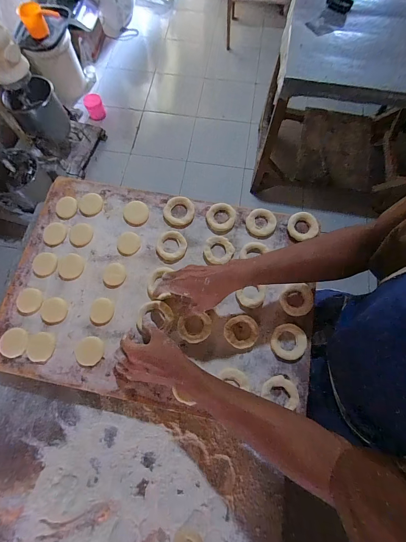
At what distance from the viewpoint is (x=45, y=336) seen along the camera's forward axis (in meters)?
0.496

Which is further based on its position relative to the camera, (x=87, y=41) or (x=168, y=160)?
(x=87, y=41)

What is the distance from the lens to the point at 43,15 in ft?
5.527

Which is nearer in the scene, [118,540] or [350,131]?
[118,540]

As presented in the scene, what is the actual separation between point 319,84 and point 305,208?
31.29 inches

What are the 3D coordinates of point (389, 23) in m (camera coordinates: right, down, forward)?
(0.825, -1.094, 1.140)

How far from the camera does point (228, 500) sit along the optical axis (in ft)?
1.461

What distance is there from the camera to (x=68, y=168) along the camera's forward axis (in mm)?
1639

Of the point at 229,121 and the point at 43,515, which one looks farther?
the point at 229,121

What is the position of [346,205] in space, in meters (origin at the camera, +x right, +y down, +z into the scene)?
(0.966, -0.441, 1.737)

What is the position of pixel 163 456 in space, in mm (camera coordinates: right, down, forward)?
(-72, 336, 469)

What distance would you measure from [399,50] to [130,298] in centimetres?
147.2

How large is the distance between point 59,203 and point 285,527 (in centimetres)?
76.0

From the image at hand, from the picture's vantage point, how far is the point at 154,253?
543mm

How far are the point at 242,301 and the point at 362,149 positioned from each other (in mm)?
1610

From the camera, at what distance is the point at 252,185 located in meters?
1.607

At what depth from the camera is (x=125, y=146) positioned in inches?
70.84

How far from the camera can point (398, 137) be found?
1571 mm

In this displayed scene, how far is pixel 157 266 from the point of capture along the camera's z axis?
533 mm

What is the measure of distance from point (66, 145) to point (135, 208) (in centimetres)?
145.7

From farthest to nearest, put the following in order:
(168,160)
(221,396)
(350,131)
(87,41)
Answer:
1. (87,41)
2. (168,160)
3. (350,131)
4. (221,396)

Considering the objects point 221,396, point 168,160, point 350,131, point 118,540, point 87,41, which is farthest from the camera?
point 87,41

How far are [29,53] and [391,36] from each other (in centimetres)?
215.2
